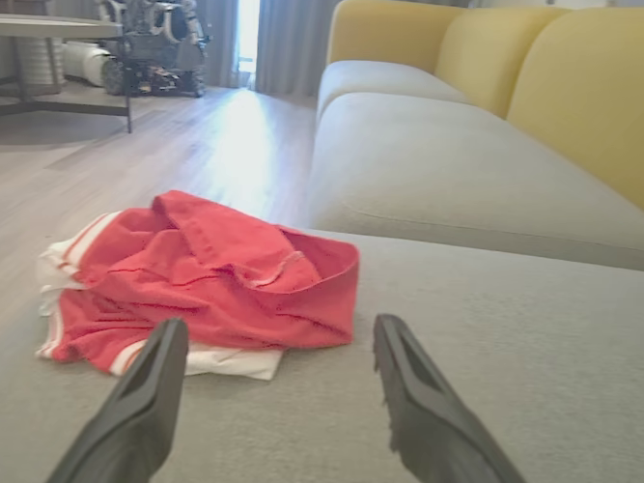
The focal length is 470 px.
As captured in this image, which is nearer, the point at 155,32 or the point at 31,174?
the point at 31,174

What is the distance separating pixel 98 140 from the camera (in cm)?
207.3

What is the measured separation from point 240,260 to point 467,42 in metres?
2.26

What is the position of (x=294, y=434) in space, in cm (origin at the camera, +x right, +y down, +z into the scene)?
(-1.6, 11.0, 25.9)

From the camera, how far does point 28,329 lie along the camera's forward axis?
329 mm

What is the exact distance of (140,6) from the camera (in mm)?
3270

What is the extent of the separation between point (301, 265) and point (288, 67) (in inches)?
144.91

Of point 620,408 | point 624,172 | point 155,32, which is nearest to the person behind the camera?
point 620,408

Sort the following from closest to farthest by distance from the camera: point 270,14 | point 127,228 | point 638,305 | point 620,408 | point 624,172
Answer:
point 620,408
point 127,228
point 638,305
point 624,172
point 270,14

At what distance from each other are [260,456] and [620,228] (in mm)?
719

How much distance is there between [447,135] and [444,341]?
841 millimetres

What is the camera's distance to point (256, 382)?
292 mm

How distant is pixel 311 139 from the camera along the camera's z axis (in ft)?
8.36

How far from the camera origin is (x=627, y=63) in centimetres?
107.1

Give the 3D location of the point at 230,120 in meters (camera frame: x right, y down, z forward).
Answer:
(-0.530, -0.694, 2.757)

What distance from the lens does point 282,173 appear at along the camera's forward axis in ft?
6.47

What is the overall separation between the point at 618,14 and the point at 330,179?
0.90 m

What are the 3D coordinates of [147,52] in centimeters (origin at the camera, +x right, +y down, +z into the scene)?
(-118.3, -127.7, 321.7)

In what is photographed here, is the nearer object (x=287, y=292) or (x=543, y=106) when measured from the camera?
(x=287, y=292)

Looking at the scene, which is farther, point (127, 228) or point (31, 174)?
point (31, 174)

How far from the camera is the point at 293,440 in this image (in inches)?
10.07

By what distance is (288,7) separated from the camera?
11.841 feet

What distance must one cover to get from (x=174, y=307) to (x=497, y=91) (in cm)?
175.9
